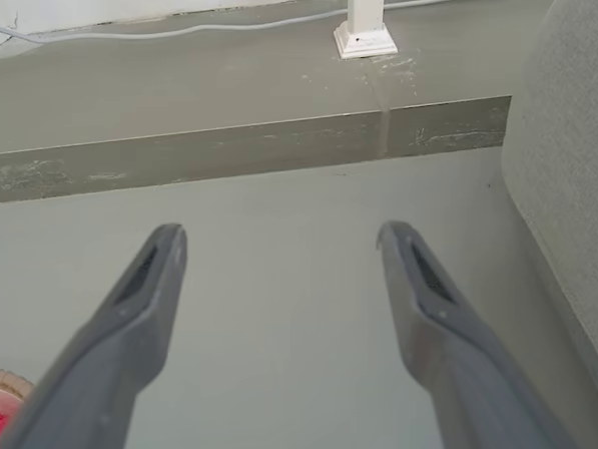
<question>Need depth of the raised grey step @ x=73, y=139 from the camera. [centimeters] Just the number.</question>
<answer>54.8</answer>
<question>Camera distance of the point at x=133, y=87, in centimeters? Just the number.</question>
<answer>61.7</answer>
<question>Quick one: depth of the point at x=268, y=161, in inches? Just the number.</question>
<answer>22.9</answer>
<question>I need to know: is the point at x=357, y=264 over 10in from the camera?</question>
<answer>yes</answer>
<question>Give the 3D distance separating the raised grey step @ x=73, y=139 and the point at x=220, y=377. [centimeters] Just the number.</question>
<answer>32.5</answer>
